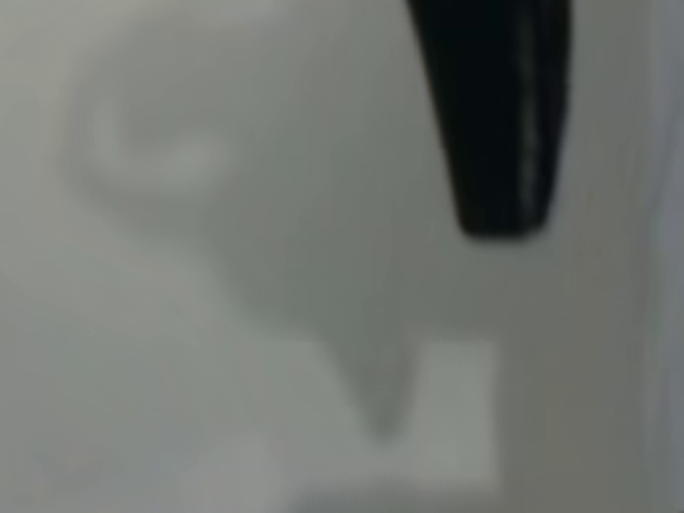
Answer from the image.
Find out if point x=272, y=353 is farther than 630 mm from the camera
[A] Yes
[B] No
B

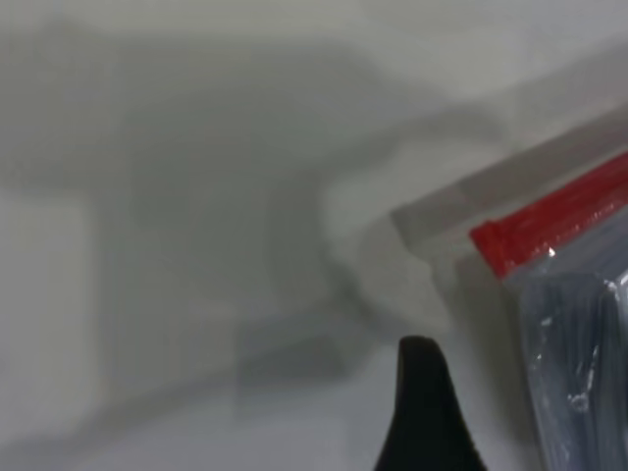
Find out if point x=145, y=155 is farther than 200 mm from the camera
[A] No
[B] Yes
A

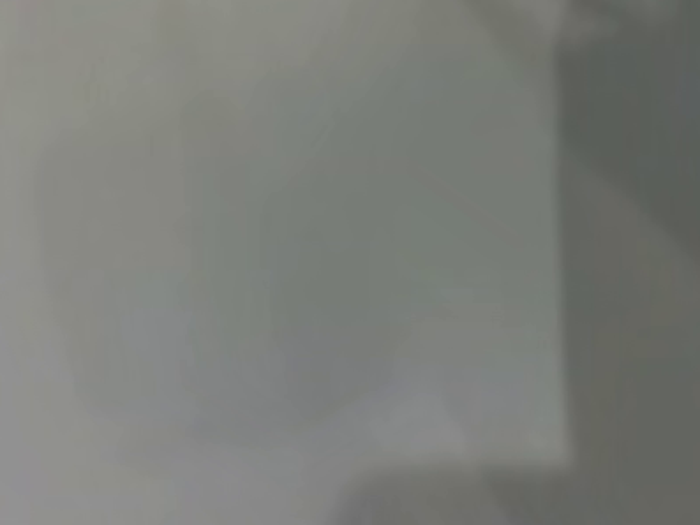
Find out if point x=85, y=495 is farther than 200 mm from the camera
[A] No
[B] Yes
B

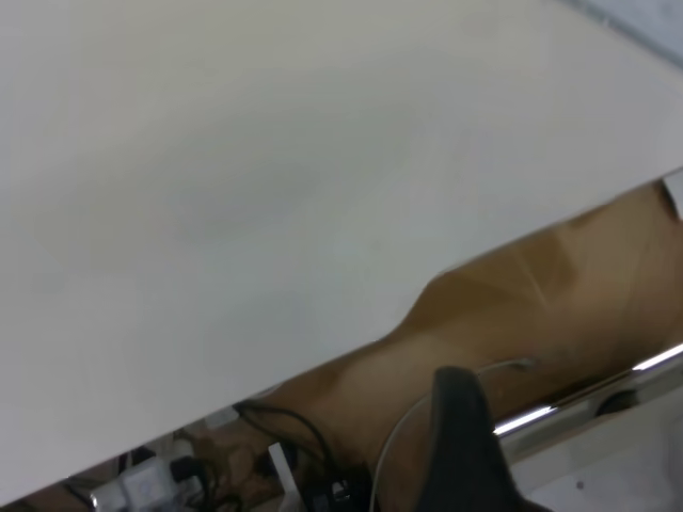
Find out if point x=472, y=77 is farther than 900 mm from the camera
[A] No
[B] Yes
A

